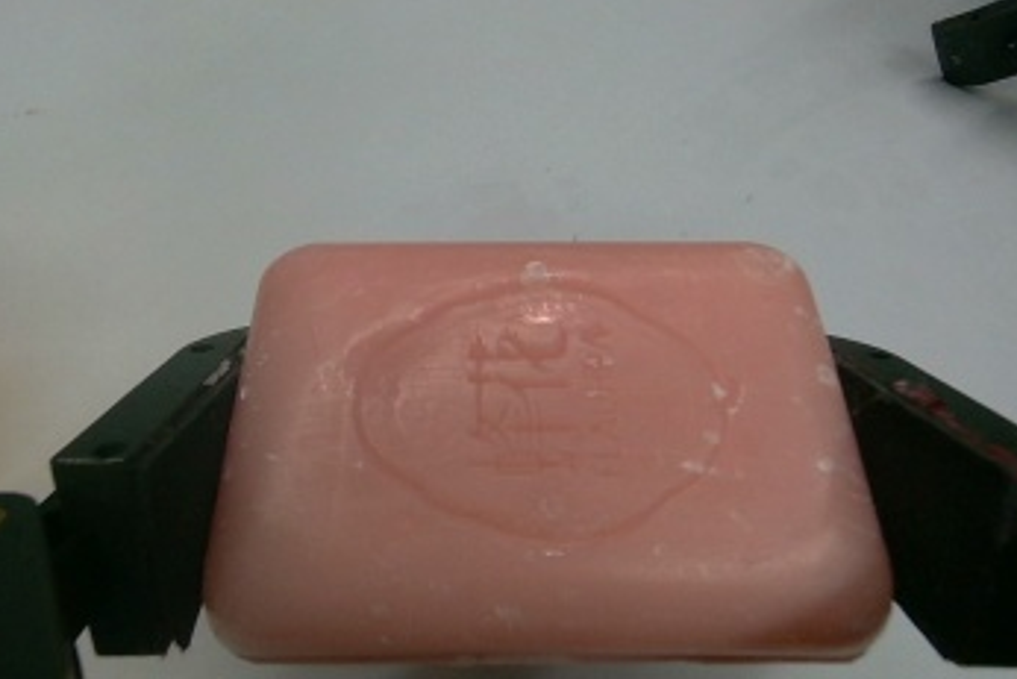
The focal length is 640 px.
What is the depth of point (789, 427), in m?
0.07
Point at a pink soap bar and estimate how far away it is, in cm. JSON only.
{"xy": [545, 477], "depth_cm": 6.9}
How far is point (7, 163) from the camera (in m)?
0.18
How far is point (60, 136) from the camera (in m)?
0.18
